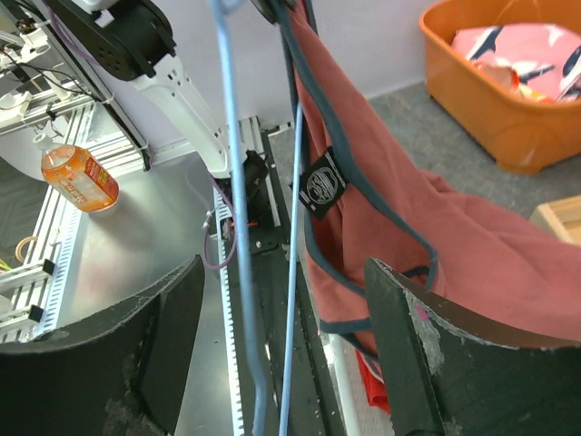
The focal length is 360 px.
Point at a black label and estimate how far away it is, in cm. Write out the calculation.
Location: (323, 185)
Endpoints: (304, 204), (338, 169)
Span in pixels = √((338 - 304)² + (204 - 169)²) = 49 px
True span ≈ 3.6 cm
Distance = focal length · true span / span in pixels = 360 · 3.6 / 49 = 26.4 cm
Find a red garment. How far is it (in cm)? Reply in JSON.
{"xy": [374, 386], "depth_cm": 42.7}
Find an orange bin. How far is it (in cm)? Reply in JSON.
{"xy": [529, 135], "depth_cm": 54.7}
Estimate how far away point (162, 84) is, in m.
0.468
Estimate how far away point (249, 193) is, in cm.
61.0
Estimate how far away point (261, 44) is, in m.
0.776
